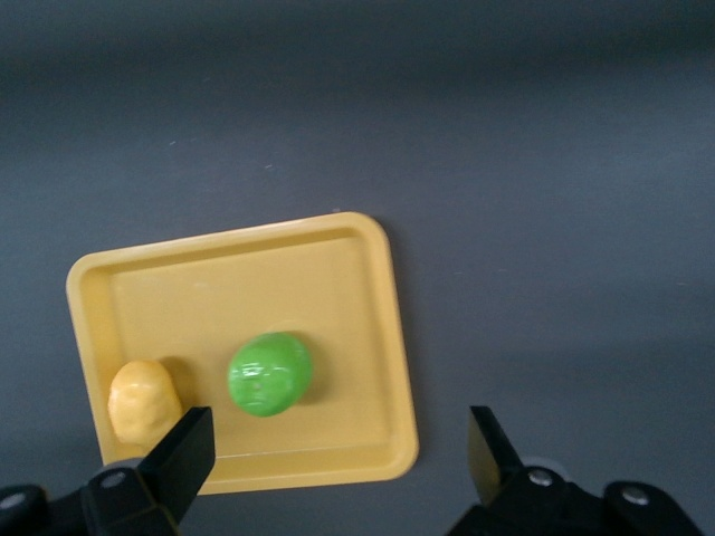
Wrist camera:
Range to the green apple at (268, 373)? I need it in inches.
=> 14.9
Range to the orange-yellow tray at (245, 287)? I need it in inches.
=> 17.5
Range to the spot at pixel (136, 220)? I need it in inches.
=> 17.7
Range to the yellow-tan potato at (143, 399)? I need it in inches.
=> 16.0
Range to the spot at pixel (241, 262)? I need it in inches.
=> 17.4
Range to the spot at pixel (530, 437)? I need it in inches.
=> 17.1
